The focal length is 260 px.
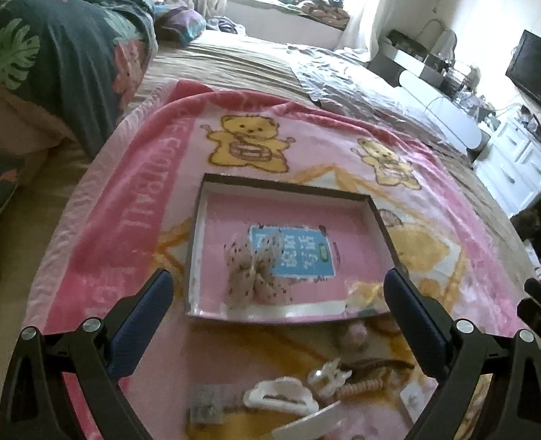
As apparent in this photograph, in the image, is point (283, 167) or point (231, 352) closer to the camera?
point (231, 352)

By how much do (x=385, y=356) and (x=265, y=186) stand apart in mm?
318

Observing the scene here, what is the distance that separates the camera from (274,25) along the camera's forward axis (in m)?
2.139

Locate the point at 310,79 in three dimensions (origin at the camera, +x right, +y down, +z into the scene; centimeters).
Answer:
(16.2, -56.5, 93.0)

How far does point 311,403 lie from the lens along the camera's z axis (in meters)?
0.222

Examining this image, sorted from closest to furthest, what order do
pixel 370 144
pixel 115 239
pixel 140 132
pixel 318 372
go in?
1. pixel 318 372
2. pixel 115 239
3. pixel 140 132
4. pixel 370 144

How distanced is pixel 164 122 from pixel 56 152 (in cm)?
25.3

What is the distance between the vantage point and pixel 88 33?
0.808 ft

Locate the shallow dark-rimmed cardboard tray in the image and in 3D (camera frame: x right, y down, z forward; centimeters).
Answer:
[281,185], at (1.9, -5.6, 42.5)

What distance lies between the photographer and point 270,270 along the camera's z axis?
32.2 cm

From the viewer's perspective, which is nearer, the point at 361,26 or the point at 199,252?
the point at 199,252

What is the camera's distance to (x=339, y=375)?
0.244 m

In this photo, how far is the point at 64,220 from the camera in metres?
0.289

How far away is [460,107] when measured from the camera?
161.6 centimetres

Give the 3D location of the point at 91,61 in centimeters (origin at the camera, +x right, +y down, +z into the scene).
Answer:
(-27.9, -23.4, 26.8)

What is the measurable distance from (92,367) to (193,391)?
0.669 feet

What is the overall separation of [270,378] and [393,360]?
0.512ft

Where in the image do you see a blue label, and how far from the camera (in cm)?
(298, 255), 37.3 cm

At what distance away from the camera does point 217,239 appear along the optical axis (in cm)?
36.1
